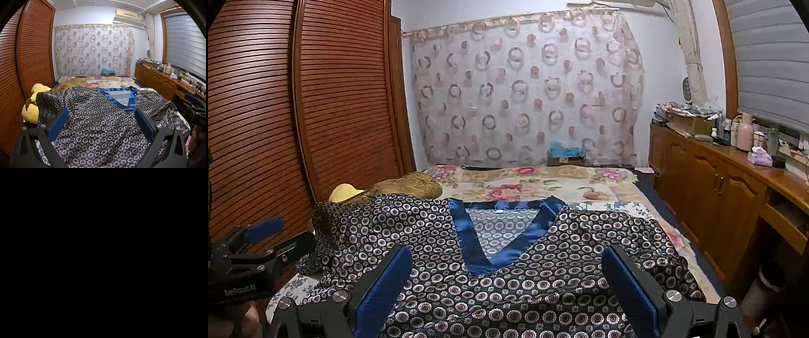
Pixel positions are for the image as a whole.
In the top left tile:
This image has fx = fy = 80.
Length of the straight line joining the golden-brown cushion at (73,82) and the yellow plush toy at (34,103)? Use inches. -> 13.6 inches
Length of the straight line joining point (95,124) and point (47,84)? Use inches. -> 44.9 inches
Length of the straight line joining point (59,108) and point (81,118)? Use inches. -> 3.6 inches
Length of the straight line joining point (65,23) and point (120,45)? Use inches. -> 66.5 inches
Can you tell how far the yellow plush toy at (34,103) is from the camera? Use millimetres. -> 418 millimetres
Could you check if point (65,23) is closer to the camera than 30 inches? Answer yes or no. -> no
